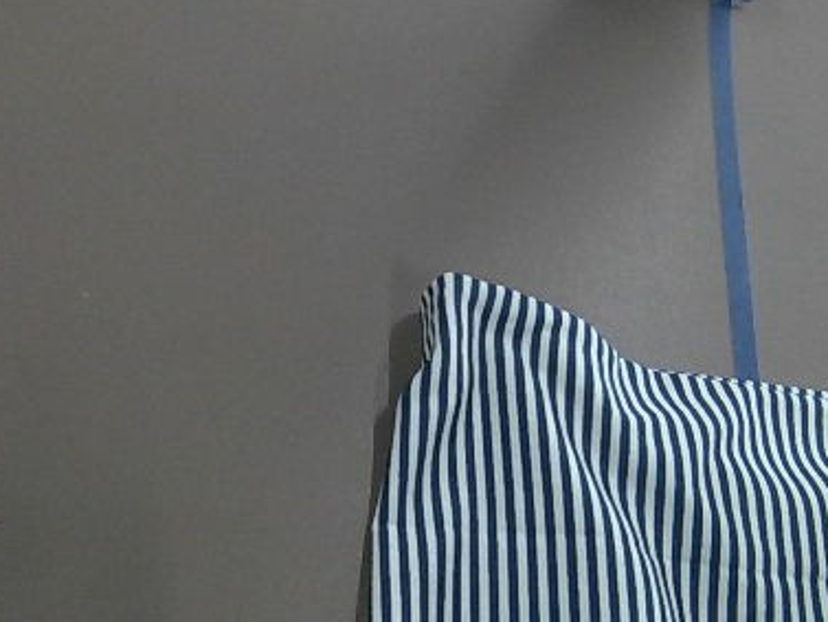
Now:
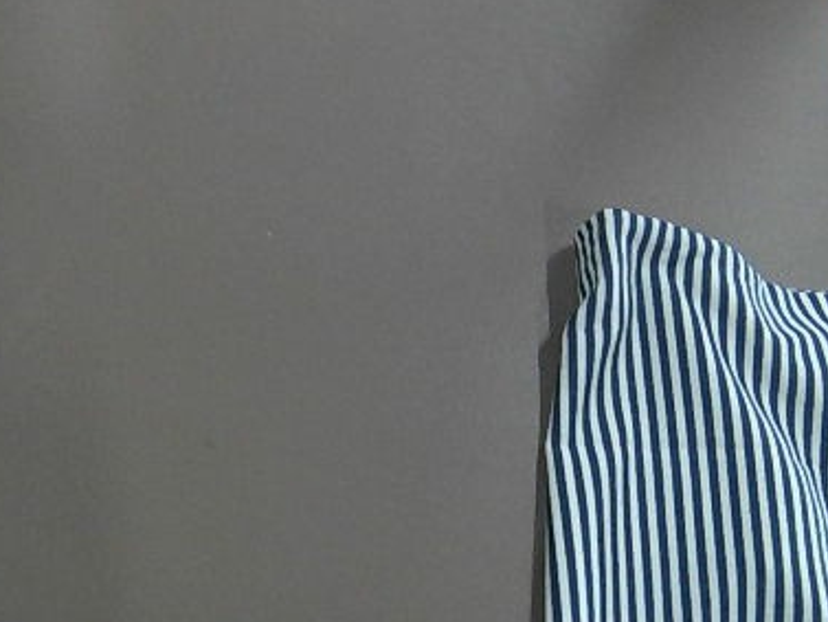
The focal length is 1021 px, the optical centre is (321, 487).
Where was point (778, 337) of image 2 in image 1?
[630, 418]
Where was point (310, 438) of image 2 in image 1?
[108, 514]
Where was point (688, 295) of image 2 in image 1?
[533, 368]
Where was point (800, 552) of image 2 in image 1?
out of view
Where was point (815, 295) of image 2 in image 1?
[678, 377]
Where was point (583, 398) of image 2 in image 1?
[415, 475]
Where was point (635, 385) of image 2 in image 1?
[473, 462]
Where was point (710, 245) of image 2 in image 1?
[560, 316]
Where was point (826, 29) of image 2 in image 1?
[700, 105]
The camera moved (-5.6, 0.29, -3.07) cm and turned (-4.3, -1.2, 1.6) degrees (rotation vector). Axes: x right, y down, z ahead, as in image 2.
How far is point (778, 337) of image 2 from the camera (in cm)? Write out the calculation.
Same point in image 1: (630, 418)
Lens distortion: small
Without the rotation = (630, 418) rotated by (4.3, 1.2, -1.6) degrees = (653, 331)
Parallax in x = 653 - 778 = -125 px
Pixels from centre = 653 - 321 = 332 px
Depth = (focal length * move right - pixels from centre * move ahead) / parallax = (1021 * (-5.6) - 332 * (-3.07)) / (-125) = (-5717.6 - (-1019.24)) / (-125) = -4698.36 / (-125) = 37.6 cm
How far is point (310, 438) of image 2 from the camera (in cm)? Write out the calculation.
Same point in image 1: (108, 514)
Lens distortion: small
Without the rotation = (108, 514) rotated by (4.3, 1.2, -1.6) degrees = (130, 443)
Parallax in x = 130 - 310 = -180 px
Pixels from centre = 130 - 321 = -191 px
Depth = (focal length * move right - pixels from centre * move ahead) / parallax = (1021 * (-5.6) - (-191) * (-3.07)) / (-180) = (-5717.6 - 586.37) / (-180) = -6303.97 / (-180) = 35.0 cm
